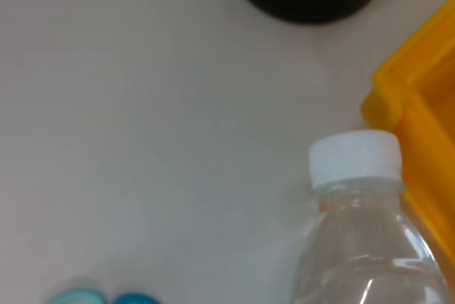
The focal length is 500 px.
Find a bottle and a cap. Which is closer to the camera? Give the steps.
Bottle: at (301, 10), depth: about 22.4 cm
Cap: at (366, 153), depth: about 16.9 cm
Compare the depths: 16.9 < 22.4
Answer: cap
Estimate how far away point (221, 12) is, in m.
0.24
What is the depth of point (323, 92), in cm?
23.2
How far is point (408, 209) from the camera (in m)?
0.22
